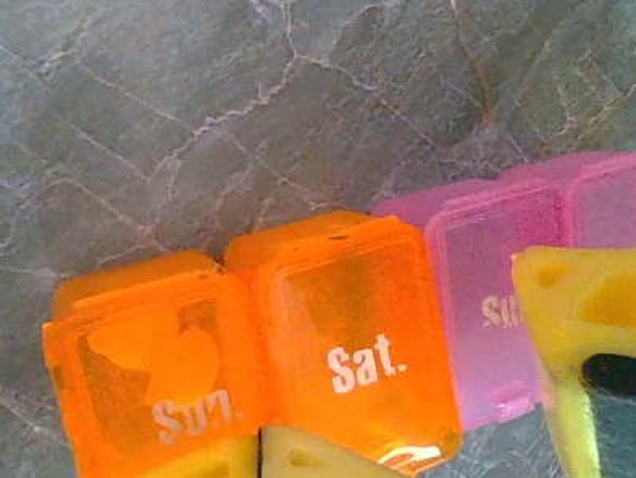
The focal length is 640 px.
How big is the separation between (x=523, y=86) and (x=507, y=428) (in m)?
0.075

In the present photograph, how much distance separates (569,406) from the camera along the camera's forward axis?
79 mm

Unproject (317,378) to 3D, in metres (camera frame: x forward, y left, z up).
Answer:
(0.096, 0.000, -0.021)

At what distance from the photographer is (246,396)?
0.299ft

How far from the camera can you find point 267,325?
0.092m

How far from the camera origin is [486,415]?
4.41 inches

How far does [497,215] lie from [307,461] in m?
0.051

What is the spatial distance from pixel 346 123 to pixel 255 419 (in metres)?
0.055

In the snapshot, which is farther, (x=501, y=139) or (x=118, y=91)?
(x=501, y=139)

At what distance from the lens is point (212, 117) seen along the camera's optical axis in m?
0.106

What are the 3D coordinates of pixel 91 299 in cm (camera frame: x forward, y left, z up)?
(8.4, 3.1, -0.8)

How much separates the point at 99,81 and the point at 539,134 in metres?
0.089

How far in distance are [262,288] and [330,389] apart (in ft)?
0.063

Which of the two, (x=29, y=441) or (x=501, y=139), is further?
(x=501, y=139)

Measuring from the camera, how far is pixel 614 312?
8.9cm

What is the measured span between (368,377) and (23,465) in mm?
59

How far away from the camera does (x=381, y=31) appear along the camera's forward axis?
116mm

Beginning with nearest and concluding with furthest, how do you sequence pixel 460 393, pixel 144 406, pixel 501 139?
pixel 144 406
pixel 460 393
pixel 501 139

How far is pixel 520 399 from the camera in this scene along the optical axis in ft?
0.373

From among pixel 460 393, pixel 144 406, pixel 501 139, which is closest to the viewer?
pixel 144 406

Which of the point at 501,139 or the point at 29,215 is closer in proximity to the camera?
the point at 29,215

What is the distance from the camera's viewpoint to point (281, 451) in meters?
0.078

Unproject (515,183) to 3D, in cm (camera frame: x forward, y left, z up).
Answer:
(10.9, -3.3, 0.9)
